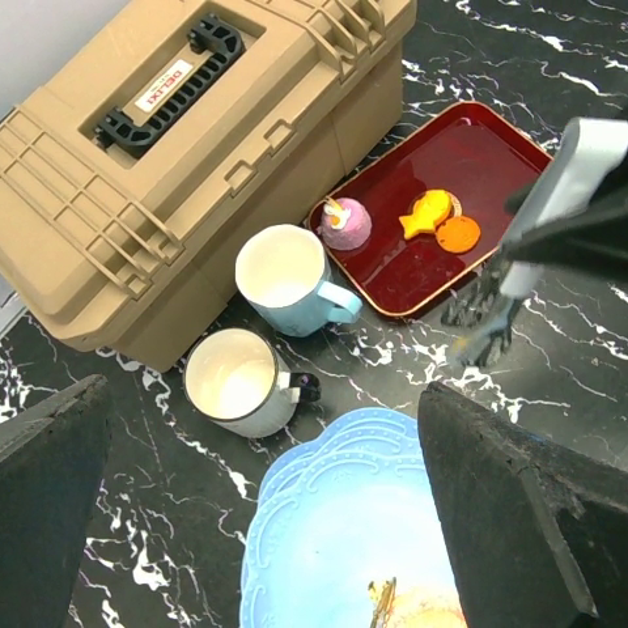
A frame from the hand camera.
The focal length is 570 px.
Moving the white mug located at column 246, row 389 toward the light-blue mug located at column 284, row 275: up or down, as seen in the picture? up
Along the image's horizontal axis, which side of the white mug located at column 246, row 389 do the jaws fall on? right
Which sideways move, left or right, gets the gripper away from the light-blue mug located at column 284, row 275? left
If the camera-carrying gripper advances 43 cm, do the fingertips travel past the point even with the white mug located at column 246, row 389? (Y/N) Y
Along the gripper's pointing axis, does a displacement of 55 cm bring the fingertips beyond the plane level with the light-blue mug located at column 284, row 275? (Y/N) Y
